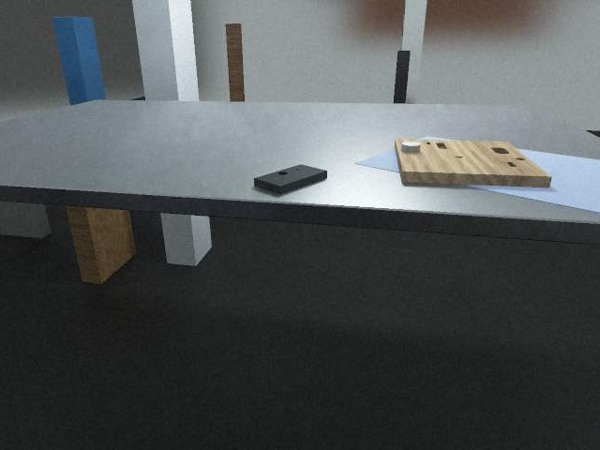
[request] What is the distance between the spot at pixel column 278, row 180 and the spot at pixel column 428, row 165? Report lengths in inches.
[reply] 9.1
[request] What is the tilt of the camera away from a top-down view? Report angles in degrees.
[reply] 67
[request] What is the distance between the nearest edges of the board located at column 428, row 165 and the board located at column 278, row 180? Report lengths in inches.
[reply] 4.3
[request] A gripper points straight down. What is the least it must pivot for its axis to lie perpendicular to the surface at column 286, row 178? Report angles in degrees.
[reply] 1
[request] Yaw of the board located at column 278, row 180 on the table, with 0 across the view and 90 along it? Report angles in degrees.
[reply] 47
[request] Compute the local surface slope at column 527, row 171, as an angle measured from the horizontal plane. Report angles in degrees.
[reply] 0
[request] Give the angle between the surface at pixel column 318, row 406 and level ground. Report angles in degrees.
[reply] 0
